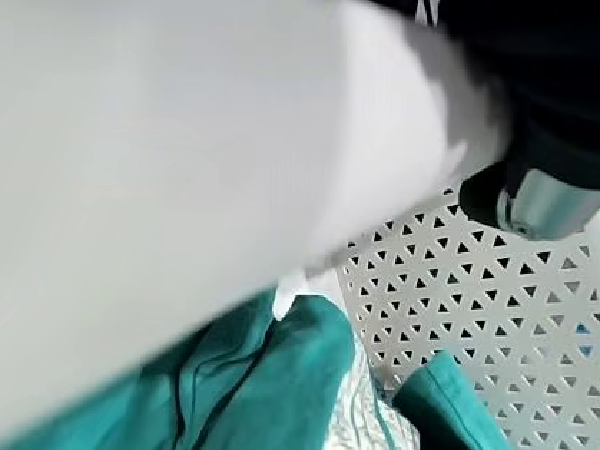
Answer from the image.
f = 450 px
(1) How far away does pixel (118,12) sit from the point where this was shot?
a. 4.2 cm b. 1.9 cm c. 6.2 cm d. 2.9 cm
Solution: a. 4.2 cm
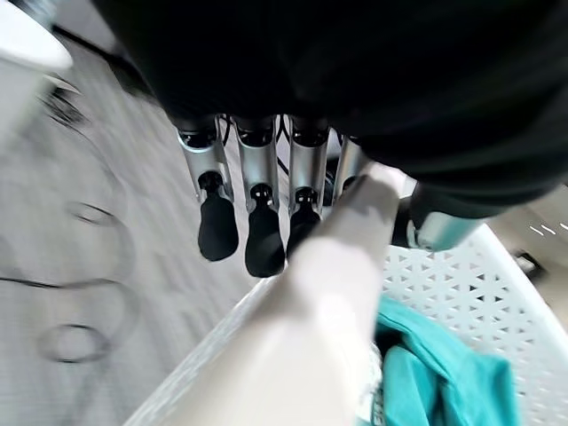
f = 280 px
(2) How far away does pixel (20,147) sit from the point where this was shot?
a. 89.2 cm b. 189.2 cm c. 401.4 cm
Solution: a. 89.2 cm
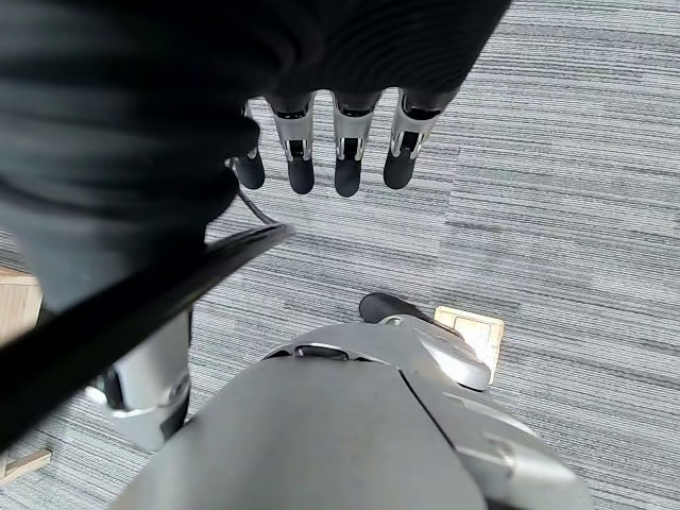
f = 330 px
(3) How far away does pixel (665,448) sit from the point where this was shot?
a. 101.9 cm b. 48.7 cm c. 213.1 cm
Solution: b. 48.7 cm
